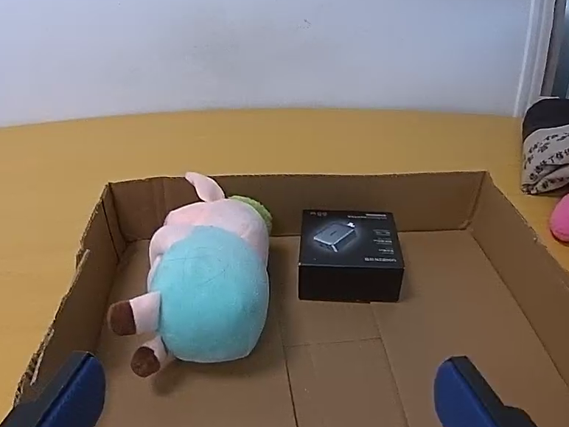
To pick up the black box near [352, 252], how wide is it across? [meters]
0.100 meters

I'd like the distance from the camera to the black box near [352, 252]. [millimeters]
427 millimeters

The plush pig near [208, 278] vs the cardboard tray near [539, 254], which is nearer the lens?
the plush pig

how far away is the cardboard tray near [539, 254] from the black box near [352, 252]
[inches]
7.5 inches

